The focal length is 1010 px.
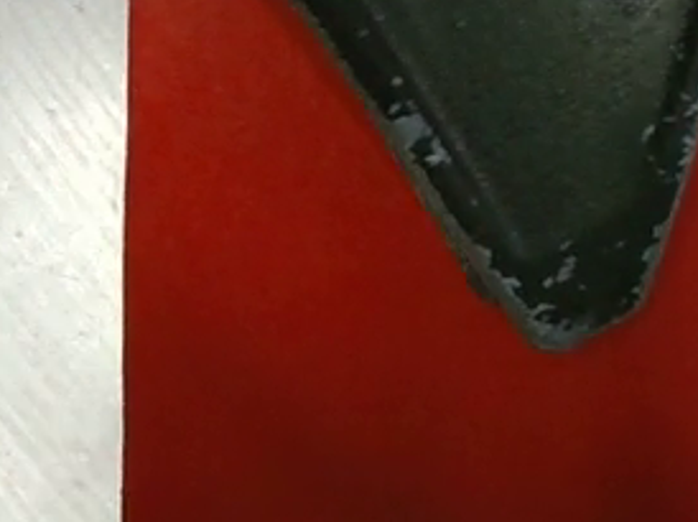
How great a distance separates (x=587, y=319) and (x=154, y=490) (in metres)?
0.051

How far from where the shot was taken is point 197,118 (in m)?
0.095

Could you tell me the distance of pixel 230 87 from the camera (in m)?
0.093

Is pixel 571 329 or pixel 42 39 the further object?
pixel 42 39

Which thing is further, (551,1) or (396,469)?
(396,469)

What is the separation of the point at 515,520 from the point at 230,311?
0.123 feet

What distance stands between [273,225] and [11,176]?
0.476 feet

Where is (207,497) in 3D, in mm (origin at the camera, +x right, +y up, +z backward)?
(-15, -26, -110)

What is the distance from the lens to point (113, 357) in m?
0.225

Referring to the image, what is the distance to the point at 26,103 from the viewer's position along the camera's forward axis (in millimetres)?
225

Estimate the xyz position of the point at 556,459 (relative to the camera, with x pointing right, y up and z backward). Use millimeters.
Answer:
(22, -21, -104)

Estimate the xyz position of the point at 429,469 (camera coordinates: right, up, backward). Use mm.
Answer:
(9, -22, -106)

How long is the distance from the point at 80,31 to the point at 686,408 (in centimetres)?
16.6

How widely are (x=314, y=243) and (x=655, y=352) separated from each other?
3.6cm

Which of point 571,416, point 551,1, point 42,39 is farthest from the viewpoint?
point 42,39

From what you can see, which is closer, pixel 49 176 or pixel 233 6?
pixel 233 6

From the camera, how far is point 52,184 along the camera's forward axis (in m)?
0.225

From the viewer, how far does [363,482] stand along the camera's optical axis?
10.7 centimetres

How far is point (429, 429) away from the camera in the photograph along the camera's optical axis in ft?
0.341

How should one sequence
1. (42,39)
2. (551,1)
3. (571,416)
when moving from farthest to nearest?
1. (42,39)
2. (571,416)
3. (551,1)

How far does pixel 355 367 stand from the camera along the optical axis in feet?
0.336

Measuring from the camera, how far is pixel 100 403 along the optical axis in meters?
0.226
